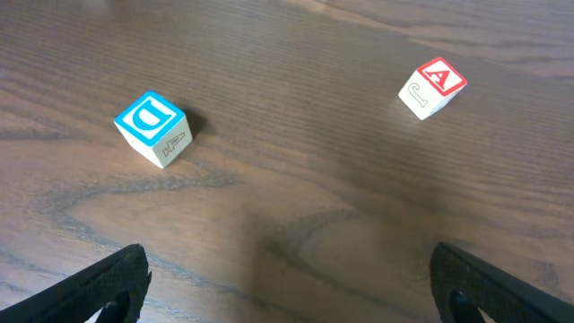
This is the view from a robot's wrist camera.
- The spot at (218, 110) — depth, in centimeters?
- roughly 21.0 centimeters
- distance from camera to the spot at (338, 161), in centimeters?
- roughly 20.4 centimeters
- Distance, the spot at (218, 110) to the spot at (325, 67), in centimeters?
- roughly 9.6 centimeters
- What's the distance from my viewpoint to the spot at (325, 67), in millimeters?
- roughly 241 millimeters
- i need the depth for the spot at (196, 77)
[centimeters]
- roughly 22.1 centimeters
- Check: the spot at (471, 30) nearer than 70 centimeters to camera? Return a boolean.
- true
